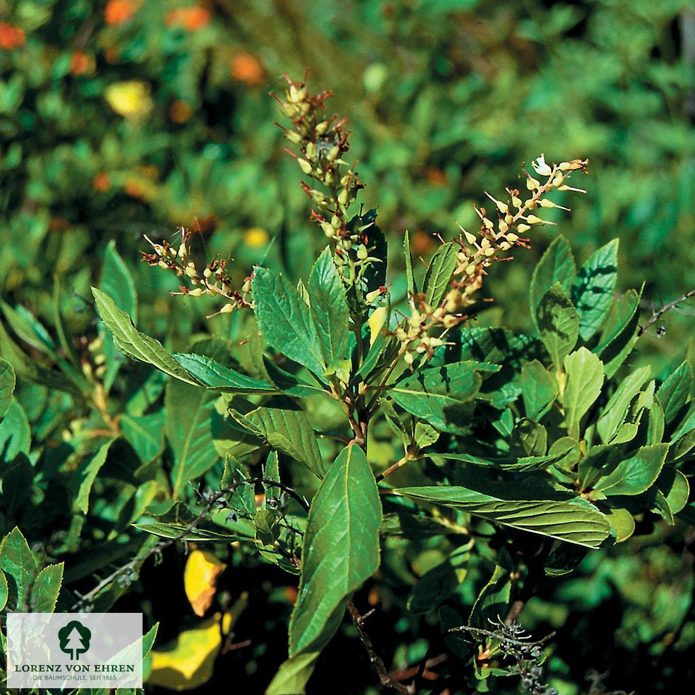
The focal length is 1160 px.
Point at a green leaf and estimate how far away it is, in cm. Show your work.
Position in the image: (523, 513)
Endpoints: (396, 490), (609, 529)
Size in the image = sqrt((609 - 396)^2 + (529 - 490)^2) = 217 px
Actual size ≈ 7.8 cm
Depth = focal length * actual size / size in the image = 1160 * 7.8 / 217 = 41.7 cm
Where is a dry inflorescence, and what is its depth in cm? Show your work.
Position in the image: (484, 256)
Endpoints: (403, 354), (572, 161)
Size in the image = sqrt((572 - 403)^2 + (354 - 161)^2) = 257 px
Actual size ≈ 9.4 cm
Depth = focal length * actual size / size in the image = 1160 * 9.4 / 257 = 42.4 cm
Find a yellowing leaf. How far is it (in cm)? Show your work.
Position in the image: (187, 658)
Endpoints: (150, 685), (220, 617)
Size in the image = sqrt((220 - 150)^2 + (685 - 617)^2) = 98 px
Actual size ≈ 4.3 cm
Depth = focal length * actual size / size in the image = 1160 * 4.3 / 98 = 50.9 cm
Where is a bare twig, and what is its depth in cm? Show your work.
Position in the image: (182, 536)
Endpoints: (72, 607), (279, 482)
Size in the image = sqrt((279 - 72)^2 + (607 - 482)^2) = 242 px
Actual size ≈ 9.0 cm
Depth = focal length * actual size / size in the image = 1160 * 9.0 / 242 = 43.1 cm
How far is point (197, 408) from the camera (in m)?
0.525
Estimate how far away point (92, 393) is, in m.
0.600
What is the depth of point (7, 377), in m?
0.469
